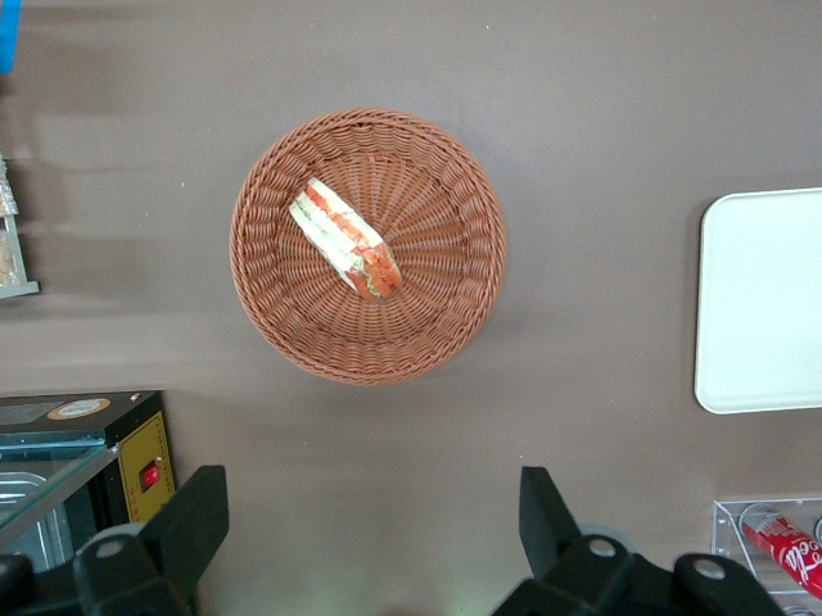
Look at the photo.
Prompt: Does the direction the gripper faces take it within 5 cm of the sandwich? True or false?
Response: False

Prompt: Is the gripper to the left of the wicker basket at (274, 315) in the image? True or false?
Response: False

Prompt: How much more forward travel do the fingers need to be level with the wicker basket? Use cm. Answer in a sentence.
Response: Along the tool axis, the wicker basket sits beyond the tool tip by 39.9 cm.

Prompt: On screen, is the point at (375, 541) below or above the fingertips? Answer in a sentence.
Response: The point at (375, 541) appears below the fingertips in the picture.

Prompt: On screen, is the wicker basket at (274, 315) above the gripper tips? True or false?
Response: True.

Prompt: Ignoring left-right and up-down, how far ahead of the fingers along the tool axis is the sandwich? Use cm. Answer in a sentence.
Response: For the fingertips to be even with the sandwich, the arm must advance 31.9 cm.

